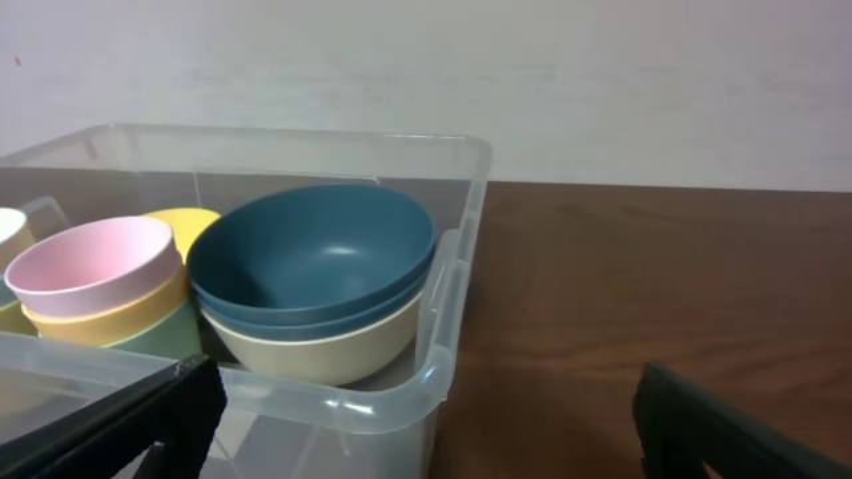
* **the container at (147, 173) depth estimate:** 43.3 cm
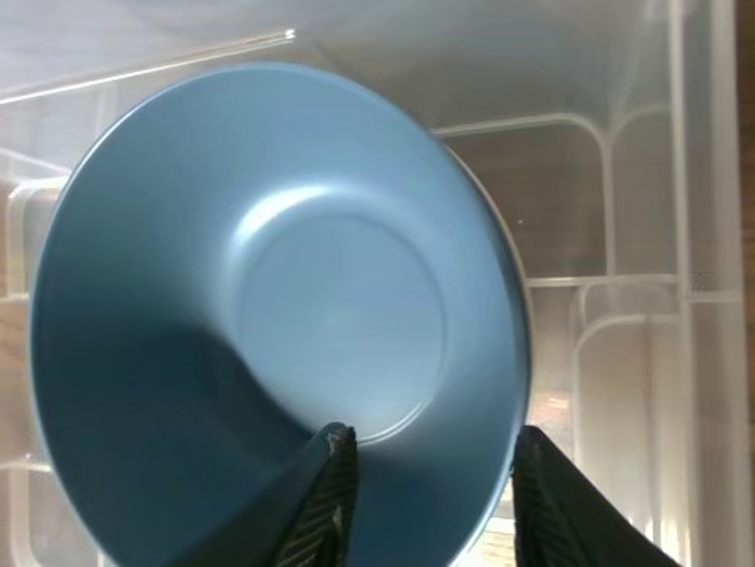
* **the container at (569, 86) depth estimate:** 21.5 cm
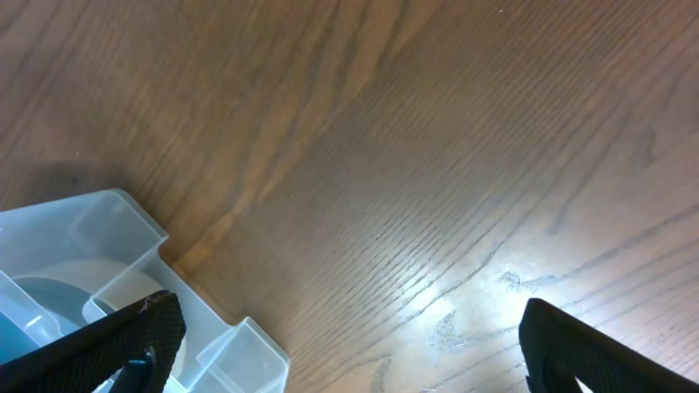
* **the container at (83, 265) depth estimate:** 28.9 cm
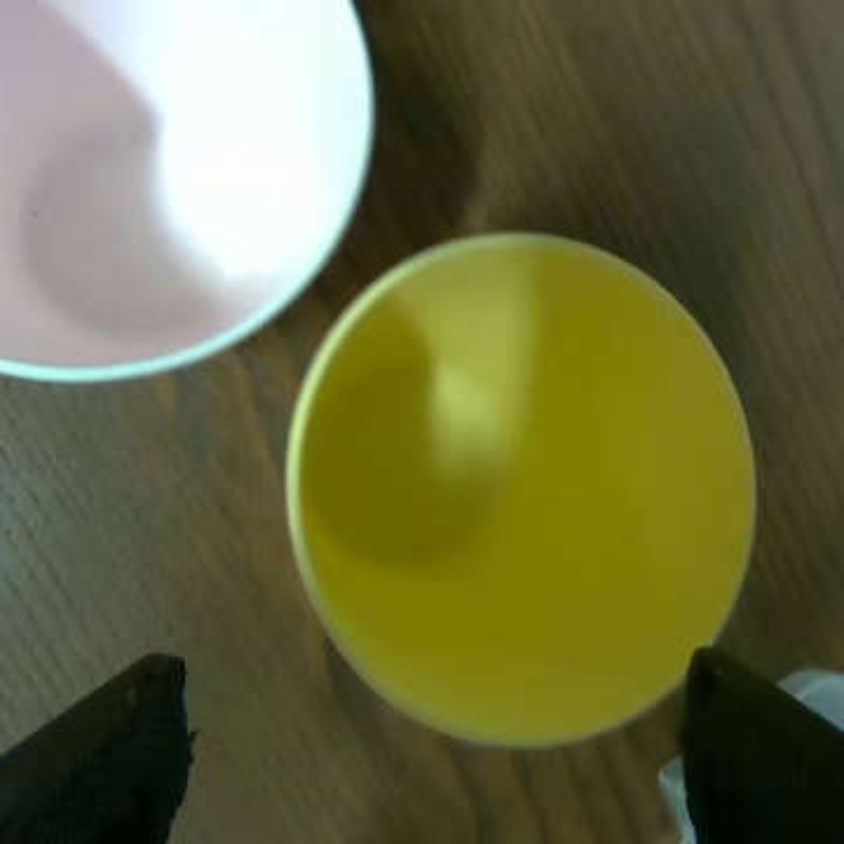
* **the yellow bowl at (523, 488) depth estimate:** 19.2 cm
